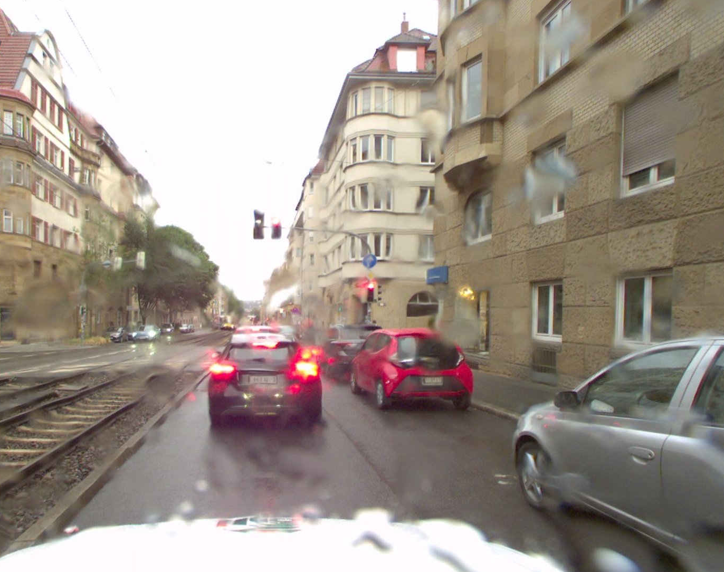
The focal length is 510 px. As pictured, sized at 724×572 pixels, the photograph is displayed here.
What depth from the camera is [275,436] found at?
737 cm

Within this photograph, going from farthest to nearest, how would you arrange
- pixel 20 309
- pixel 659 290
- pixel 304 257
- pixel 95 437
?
1. pixel 304 257
2. pixel 20 309
3. pixel 659 290
4. pixel 95 437

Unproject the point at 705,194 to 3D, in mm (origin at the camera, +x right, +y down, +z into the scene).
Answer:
(4952, -1298, 9138)

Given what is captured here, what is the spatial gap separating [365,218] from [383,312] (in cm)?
630

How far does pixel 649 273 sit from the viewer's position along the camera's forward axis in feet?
34.0

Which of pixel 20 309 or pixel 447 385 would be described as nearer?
pixel 447 385

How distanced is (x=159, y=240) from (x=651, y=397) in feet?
193

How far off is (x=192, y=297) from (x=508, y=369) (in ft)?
218

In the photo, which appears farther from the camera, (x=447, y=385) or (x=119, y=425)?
(x=447, y=385)

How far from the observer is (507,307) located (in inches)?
586

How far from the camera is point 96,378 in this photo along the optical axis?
557 inches

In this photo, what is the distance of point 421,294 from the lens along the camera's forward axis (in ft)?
135

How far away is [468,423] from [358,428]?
171 cm

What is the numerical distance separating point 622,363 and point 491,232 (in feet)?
41.6

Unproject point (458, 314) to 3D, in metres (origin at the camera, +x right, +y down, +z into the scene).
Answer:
(2.97, 0.98, 18.15)

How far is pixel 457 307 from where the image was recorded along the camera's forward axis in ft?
59.4

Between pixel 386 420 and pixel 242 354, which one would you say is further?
pixel 386 420

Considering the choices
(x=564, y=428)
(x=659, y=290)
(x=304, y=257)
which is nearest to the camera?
(x=564, y=428)

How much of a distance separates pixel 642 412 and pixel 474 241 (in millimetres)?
14347

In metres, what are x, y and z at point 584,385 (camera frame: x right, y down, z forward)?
(1.57, 0.75, 4.18)

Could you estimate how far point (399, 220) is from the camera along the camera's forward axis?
36.0 meters

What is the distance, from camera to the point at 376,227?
35073 millimetres

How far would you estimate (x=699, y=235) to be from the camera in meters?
9.19
